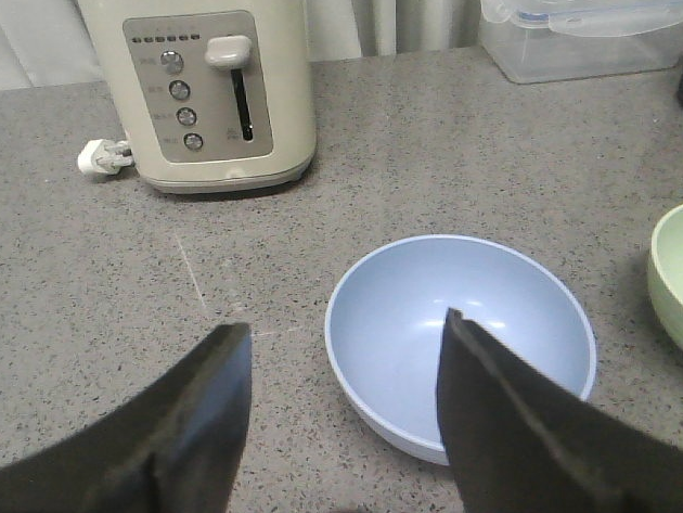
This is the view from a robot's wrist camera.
Q: Distance of the spot at [316, 335] relative to the spot at [399, 209] in centimeters? Leave out the unit.
A: 13.5
Q: Distance of the spot at [87, 293] relative to the spot at [143, 300] in centimeters? Leave out the unit.
A: 4.3
Q: Distance of the spot at [133, 180] relative to the spot at [258, 382] in centimeters? Leave out the unit.
A: 24.5
Q: Which would the camera see as farther away: the spot at [87, 293] or the spot at [580, 133]?
A: spot at [580, 133]
Q: Which is more close to camera, the spot at [399, 209] or the spot at [143, 300]?
A: spot at [143, 300]
Q: distance from camera to the spot at [258, 382] in centimeters? Leave out the unit.
A: 32.1
